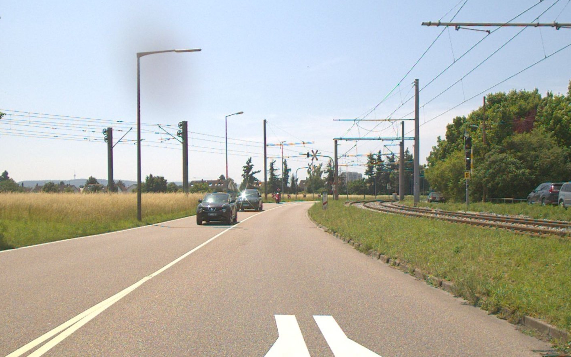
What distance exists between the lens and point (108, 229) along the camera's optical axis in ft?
92.5

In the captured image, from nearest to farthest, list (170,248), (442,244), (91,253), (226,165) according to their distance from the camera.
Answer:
(442,244)
(91,253)
(170,248)
(226,165)

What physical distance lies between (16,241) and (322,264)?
33.3 feet

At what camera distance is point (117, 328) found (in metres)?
7.59

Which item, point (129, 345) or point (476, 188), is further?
point (476, 188)

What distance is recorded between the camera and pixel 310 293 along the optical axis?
10.6 m

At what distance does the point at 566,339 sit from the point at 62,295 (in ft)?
23.7

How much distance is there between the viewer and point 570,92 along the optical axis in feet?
209

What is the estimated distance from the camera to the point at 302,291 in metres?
10.8

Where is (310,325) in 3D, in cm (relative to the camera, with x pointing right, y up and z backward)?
(31, -172, -796)

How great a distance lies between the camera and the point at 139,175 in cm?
3437

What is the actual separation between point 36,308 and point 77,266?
553 cm

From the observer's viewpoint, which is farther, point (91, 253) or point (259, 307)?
point (91, 253)

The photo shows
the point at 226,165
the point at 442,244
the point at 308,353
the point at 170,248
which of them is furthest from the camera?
the point at 226,165

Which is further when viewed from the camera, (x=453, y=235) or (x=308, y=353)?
(x=453, y=235)

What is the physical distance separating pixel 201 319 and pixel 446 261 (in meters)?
6.18

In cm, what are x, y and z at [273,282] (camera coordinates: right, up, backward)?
(-23, -183, -1196)

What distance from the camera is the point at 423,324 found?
817cm

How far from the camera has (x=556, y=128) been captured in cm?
6217

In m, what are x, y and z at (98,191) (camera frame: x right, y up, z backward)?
(-14.05, -0.97, -48.60)

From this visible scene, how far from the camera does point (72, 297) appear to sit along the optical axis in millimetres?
9958

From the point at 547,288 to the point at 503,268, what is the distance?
1967mm

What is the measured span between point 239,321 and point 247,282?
12.4ft
